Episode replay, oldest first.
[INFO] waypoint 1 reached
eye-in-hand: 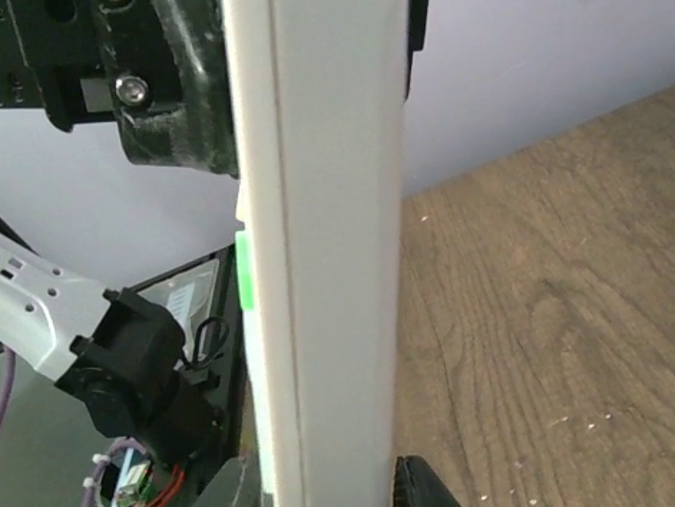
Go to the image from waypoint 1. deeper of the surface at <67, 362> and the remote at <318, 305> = The surface at <67, 362>
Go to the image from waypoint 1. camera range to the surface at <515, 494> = 33.1 centimeters
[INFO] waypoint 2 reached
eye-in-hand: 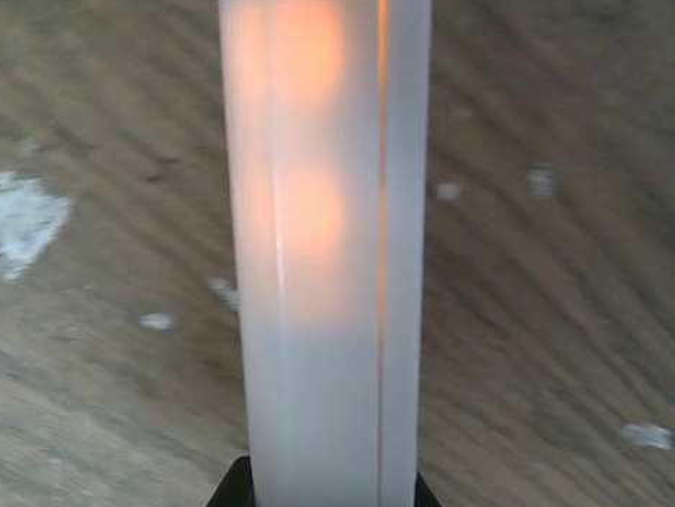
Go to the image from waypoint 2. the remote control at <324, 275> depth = 4.8 centimeters
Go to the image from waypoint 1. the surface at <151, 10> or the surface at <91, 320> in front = The surface at <151, 10>
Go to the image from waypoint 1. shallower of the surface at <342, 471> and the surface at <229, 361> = The surface at <342, 471>
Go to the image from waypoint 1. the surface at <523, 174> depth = 57.2 centimeters
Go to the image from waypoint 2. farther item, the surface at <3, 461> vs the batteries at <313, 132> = The surface at <3, 461>
